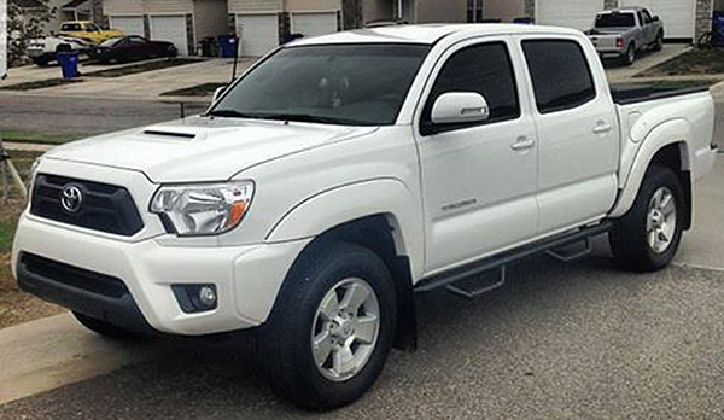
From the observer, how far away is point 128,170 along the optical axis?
401 cm

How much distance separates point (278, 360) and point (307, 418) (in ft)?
1.25

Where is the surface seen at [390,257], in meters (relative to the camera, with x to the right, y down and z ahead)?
(0.15, 0.26, 4.67)

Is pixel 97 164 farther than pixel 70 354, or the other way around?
pixel 70 354

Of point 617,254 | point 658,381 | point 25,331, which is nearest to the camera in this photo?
point 658,381

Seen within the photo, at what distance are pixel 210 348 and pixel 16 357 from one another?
116cm

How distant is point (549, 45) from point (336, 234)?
2425 mm

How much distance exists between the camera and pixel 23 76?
40.9 m

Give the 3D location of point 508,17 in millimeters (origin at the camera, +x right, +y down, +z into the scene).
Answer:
(7362, -9665, 43562)

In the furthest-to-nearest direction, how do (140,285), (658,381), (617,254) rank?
1. (617,254)
2. (658,381)
3. (140,285)

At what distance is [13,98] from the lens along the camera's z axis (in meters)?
31.0

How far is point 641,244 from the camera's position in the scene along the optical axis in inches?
255

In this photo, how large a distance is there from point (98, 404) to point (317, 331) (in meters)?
1.24

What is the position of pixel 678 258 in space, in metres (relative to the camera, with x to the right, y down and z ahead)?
(2.60, 0.40, 7.12)

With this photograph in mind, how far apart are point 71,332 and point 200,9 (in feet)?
141

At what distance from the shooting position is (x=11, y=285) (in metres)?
6.37

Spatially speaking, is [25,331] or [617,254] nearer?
[25,331]

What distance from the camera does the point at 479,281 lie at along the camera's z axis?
18.7ft

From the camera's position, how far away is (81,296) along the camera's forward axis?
411 cm

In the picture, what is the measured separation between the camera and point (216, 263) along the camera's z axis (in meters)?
3.81

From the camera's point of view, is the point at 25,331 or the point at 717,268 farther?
the point at 717,268

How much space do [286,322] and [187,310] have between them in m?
0.47

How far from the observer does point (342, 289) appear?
4.38 m
